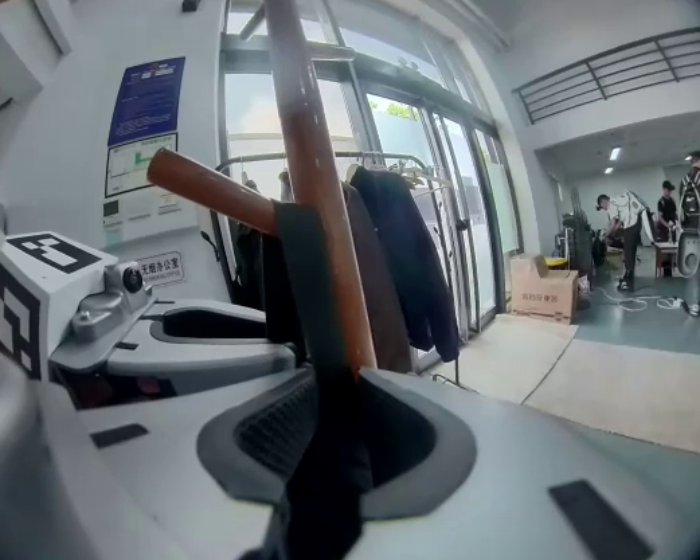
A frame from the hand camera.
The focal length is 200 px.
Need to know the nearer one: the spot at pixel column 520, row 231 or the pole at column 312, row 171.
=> the pole at column 312, row 171
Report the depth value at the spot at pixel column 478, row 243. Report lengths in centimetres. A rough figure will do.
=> 199 cm
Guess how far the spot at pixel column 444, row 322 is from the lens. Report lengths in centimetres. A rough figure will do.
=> 63 cm
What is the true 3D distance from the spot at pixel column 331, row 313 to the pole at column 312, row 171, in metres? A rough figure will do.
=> 0.09 m
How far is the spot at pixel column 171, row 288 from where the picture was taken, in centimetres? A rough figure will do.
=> 57 cm
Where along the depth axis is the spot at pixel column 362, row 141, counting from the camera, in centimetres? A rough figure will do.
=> 124 cm
